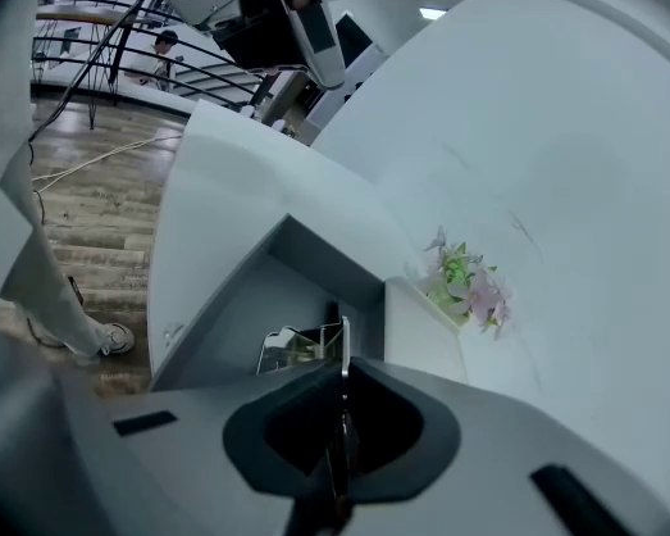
Prompt: camera to point (440, 321) distance pls
Measure in meters.
Response: 0.219

Prompt: Is point (267, 272) or the grey box located at (236, 309) the nearer one?
Response: grey box located at (236, 309)

Prompt: How far is point (188, 189) from me, looking through this camera? Measure in meters.
Response: 0.176

Prompt: depth from camera for point (273, 92)
Measure in meters.
Response: 2.755

Prompt: Give the depth of point (475, 137) relative to the camera. Measure in meters.
Response: 0.441

Prompt: Which is farther away in this picture, point (420, 289) or point (187, 236)?
Response: point (420, 289)

Prompt: Distance, point (420, 289) to the grey box located at (236, 309)? Measure in meters.
Response: 0.315

